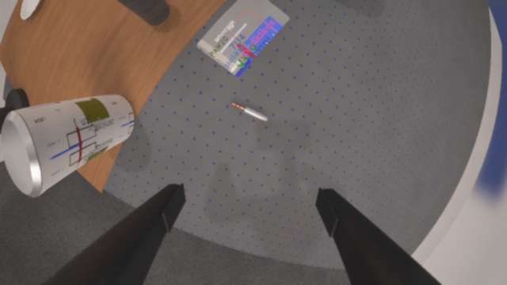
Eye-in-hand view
1. I'm trying to aim at the spot at pixel <318, 39> — tell me the sideways and up/down shift. (Unit: millimetres) No need to be exact.
Roughly 71 millimeters right and 109 millimeters up.
2. How far is it, along the gripper's heading, from the fingertips to the card? (Unit: millimetres) No need to be exact.
Looks like 107 millimeters.
3. Along the approach direction, how far is the plug past the fingertips? (Unit: millimetres) No need to be exact.
100 millimeters ahead.
4. Say how far the tool tip is from the can seen at <61, 138>. (Unit: millimetres) No need to be exact.
The fingertips are 118 millimeters from the can seen at <61, 138>.
5. Robot self-check: advance 90 millimeters in gripper direction; still short of the spot at pixel <318, 39>?
Yes
